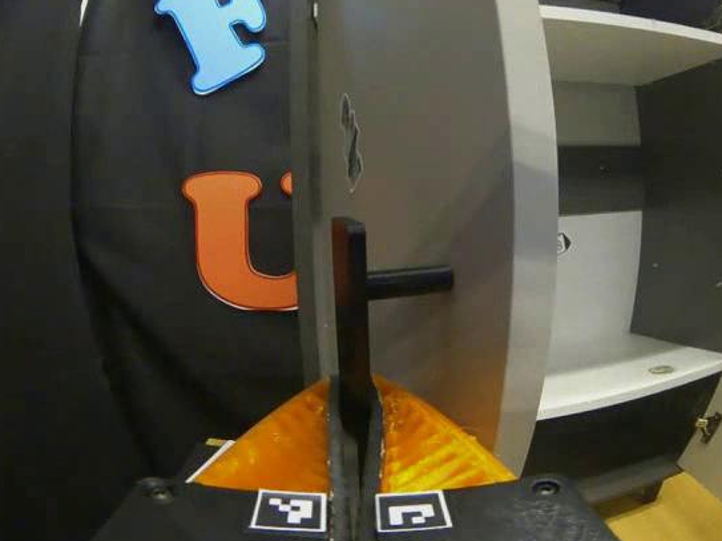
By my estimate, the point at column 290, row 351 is 84.7 centimeters from the camera.
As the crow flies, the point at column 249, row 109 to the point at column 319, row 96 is 53.6 centimeters.
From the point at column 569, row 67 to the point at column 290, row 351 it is 75.5 centimeters.
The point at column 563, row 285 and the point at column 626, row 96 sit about 37.5 centimeters from each other.
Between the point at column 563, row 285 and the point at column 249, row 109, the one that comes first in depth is the point at column 563, row 285.
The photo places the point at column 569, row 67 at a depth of 46.1 centimeters.
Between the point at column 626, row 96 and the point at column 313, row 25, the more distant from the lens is the point at column 626, row 96.
